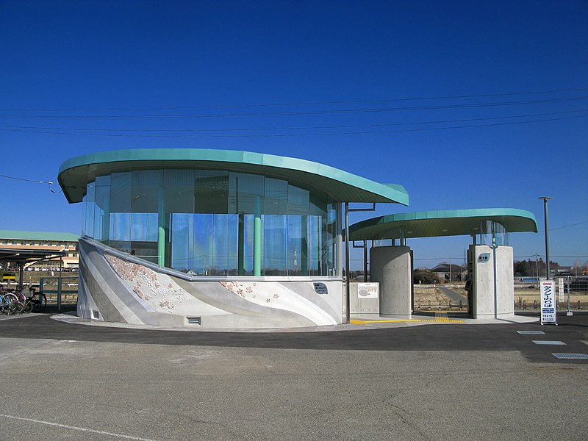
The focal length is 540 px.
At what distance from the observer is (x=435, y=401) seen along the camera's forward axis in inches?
275

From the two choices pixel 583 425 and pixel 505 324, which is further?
pixel 505 324

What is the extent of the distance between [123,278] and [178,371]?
8.15 metres

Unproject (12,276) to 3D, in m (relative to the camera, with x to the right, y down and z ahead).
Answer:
(-19.16, 3.82, 36.59)

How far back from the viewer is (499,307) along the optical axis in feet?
69.9

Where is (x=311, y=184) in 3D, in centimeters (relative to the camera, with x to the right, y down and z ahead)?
(58, -119, 1802)

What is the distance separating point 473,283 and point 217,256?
10.5m

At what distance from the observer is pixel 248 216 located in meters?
16.9

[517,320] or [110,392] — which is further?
[517,320]

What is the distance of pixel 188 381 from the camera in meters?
8.17

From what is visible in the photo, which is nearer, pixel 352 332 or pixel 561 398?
pixel 561 398

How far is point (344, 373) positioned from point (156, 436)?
4.13m

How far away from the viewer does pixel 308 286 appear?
55.7 feet

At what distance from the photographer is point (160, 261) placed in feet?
54.1

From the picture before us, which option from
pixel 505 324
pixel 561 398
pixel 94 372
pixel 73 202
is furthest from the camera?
pixel 73 202

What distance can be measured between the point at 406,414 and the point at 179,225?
12.0 m

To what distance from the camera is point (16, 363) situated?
9.59 m

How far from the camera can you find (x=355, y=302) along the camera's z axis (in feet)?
72.8

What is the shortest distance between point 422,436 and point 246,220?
39.1ft

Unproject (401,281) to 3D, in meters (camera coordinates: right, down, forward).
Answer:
(4.37, 2.46, 21.83)

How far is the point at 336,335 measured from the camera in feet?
47.8

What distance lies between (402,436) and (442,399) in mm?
1803

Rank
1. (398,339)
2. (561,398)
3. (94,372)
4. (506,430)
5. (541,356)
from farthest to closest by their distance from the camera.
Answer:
(398,339) → (541,356) → (94,372) → (561,398) → (506,430)
